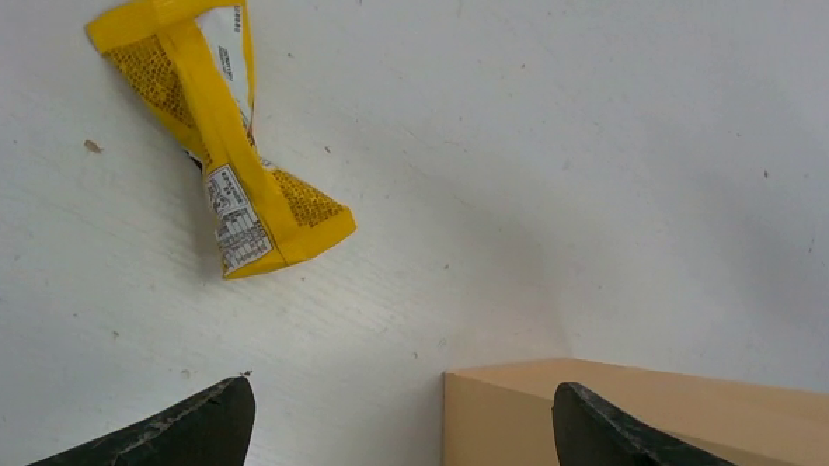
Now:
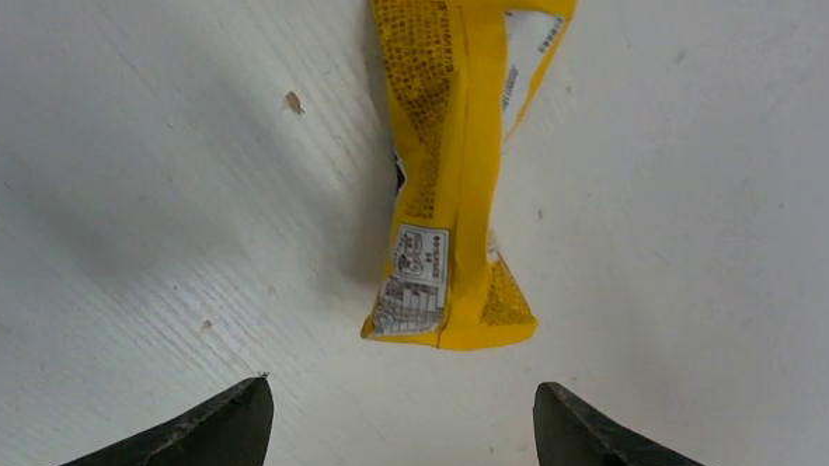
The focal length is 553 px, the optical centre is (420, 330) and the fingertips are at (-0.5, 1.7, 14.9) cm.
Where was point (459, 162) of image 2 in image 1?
[208, 116]
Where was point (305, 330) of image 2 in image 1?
[194, 310]
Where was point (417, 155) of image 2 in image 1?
[194, 138]
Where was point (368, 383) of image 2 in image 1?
[271, 334]
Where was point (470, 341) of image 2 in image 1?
[308, 248]
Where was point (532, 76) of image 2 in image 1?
[242, 50]
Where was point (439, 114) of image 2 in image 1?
[183, 98]
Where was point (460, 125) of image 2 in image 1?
[196, 96]
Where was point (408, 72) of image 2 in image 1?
[150, 82]
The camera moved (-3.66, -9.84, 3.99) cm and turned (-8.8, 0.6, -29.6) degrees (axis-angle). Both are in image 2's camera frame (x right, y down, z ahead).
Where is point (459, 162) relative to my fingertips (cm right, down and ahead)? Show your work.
Same point in image 1: (208, 116)
Lens distortion: small
Corrected for the turn = (208, 116) rotated by (8.8, -0.6, 29.6) degrees = (351, -75)
Disparity in y = -75 − 162 = -237 px
Pixels from centre = -75 − 330 = -405 px
Depth = (focal length × move down − pixels from centre × move ahead) / disparity = (553 × (-9.84) − (-405) × 3.99) / (-237) = (-5441.52 − (-1615.95)) / (-237) = -3825.57 / (-237) = 16.1 cm
Right of the camera = (x − centre x) × depth / focal length = (459 − 420) × 16.1 / 553 = 1.1 cm
Down from the camera = (y − centre y) × depth / focal length = (162 − 330) × 16.1 / 553 = -4.9 cm
From the fingertips = (right, down, depth) − fingertips = (1.1, -4.9, 16.1) − (-0.5, 1.7, 14.9) = (1.6, -6.6, 1.2) cm
Between the fingers? no
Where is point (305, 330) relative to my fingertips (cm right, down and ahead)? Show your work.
Same point in image 1: (194, 310)
Lens distortion: small
Corrected for the turn = (194, 310) rotated by (8.8, -0.6, 29.6) degrees = (243, 111)
Disparity in y = 111 − 330 = -219 px
Pixels from centre = 111 − 330 = -219 px
Depth = (focal length × move down − pixels from centre × move ahead) / disparity = (553 × (-9.84) − (-219) × 3.99) / (-219) = (-5441.52 − (-873.81)) / (-219) = -4567.71 / (-219) = 20.9 cm
Right of the camera = (x − centre x) × depth / focal length = (305 − 420) × 20.9 / 553 = -4.3 cm
Down from the camera = (y − centre y) × depth / focal length = (330 − 330) × 20.9 / 553 = 0.0 cm
From the fingertips = (right, down, depth) − fingertips = (-4.3, 0.0, 20.9) − (-0.5, 1.7, 14.9) = (-3.8, -1.7, 6.0) cm
Between the fingers? no
